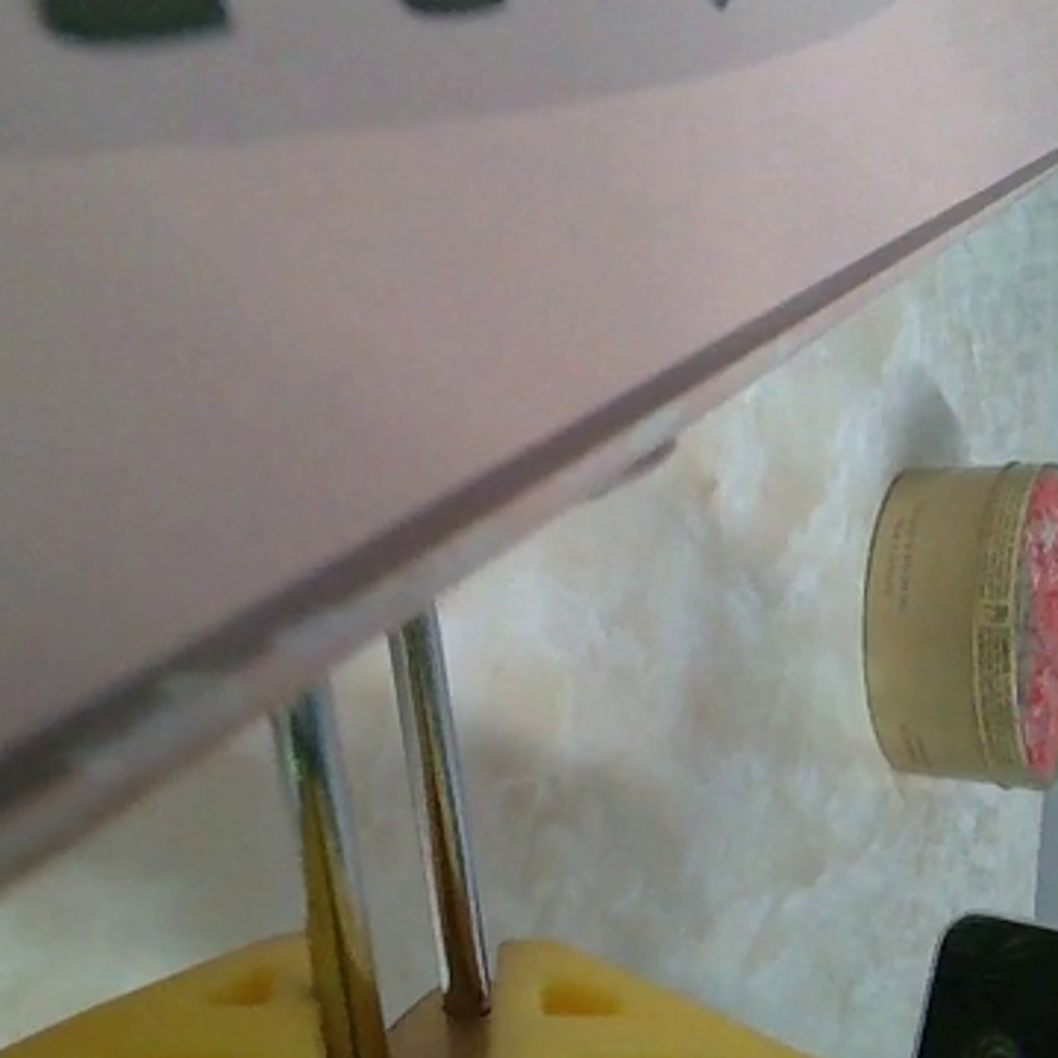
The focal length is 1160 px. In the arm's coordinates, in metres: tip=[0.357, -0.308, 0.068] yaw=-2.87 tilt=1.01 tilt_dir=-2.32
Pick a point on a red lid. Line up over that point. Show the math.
Red lid: at (1050, 574)
Spot straight below the gripper: (29, 892)
Error right in the picture ≈ 0.316 m
Error up in the picture ≈ 0.036 m
Picture right, in the arm's axes = (cos(yaw), sin(yaw)) = (cos(-2.87), sin(-2.87)) = (-0.963, -0.268)
Picture up, in the arm's axes = (-sin(yaw), cos(yaw)) = (0.268, -0.963)
Move = error right * picture right + error up * picture up = 0.316 * (-0.963, -0.268) + 0.036 * (0.268, -0.963) = (-0.295, -0.119) m
New position = tip + move = (0.357, -0.308) + (-0.295, -0.119) = (0.062, -0.427) m
Distance to move = sqrt((-0.295)^2 + (-0.119)^2) = 0.318 m
Already lined up (within 0.02 m)? 0.318 >= 0.02, so no
